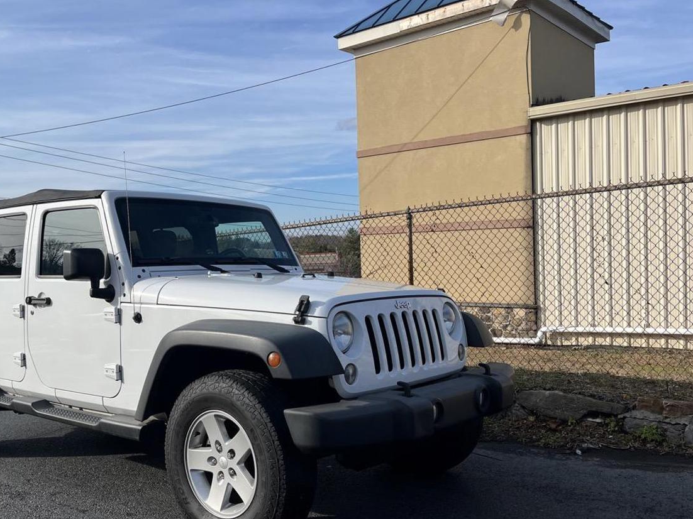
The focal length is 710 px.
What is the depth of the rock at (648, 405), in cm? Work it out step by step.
Endpoints: (634, 403), (663, 407)
Real size ≈ 22.1 cm
Apparent size = √((663 - 634)² + (407 - 403)²) = 29 px
Distance = focal length · real size / apparent size = 710 · 22.1 / 29 = 541.1 cm
